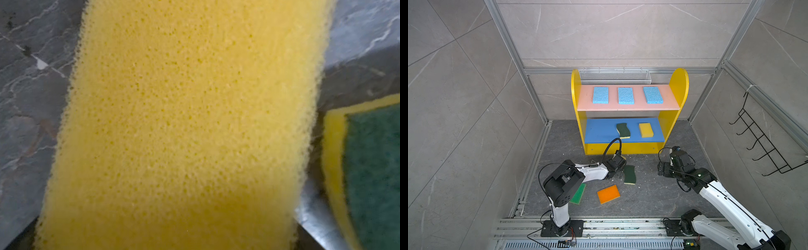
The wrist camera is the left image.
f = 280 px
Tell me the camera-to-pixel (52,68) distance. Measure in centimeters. 9.9 cm
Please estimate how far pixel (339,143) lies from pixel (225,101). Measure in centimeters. 3.9 cm
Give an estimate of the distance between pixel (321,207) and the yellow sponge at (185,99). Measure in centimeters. 6.3 cm
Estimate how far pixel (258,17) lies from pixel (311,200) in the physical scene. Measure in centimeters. 6.3 cm
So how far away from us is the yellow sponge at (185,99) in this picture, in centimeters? 7.6 cm
